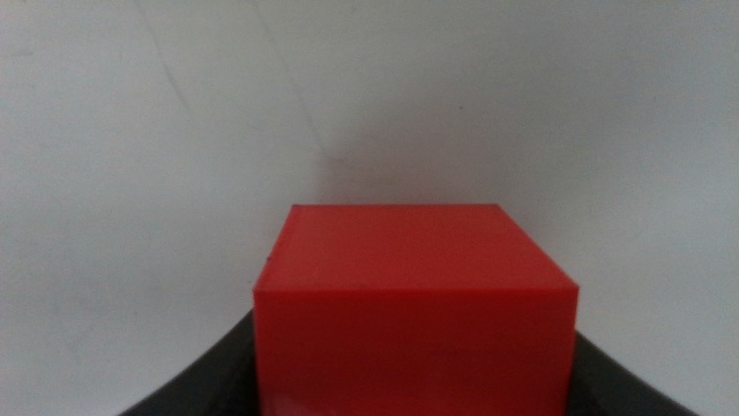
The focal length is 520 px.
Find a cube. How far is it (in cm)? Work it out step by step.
Location: (412, 306)
Opposite edges: (253, 310), (575, 310)
Apparent size = 575 − 253 = 322 px
Real size ≈ 5.1 cm
Distance from the camera = focal length × real size / apparent size = 520 × 5.1 / 322 = 8.2 cm
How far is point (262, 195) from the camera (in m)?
0.127
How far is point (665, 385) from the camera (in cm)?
14.6
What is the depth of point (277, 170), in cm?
12.6
